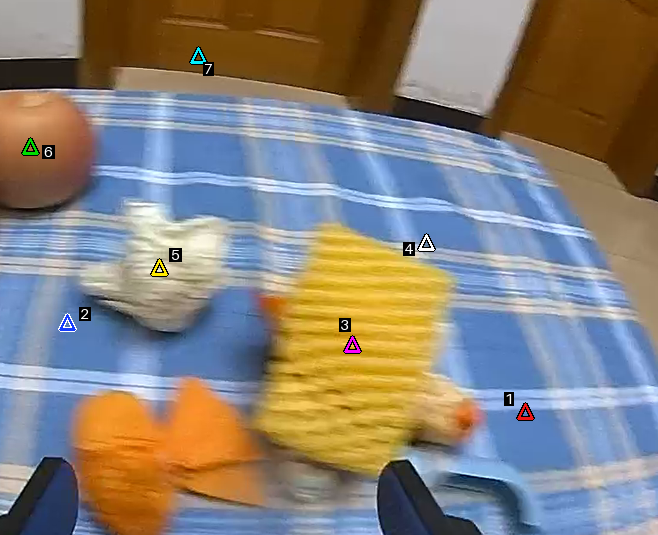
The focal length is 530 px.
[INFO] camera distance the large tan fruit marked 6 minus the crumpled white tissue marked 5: 3.8cm
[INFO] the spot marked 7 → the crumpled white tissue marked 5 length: 165.4cm
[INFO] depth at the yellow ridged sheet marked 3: 18.0cm
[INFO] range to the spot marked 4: 32.4cm
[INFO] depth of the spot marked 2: 21.3cm
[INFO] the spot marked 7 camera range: 163.9cm
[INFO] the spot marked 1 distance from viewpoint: 24.9cm
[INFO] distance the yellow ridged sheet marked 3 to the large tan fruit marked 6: 18.4cm
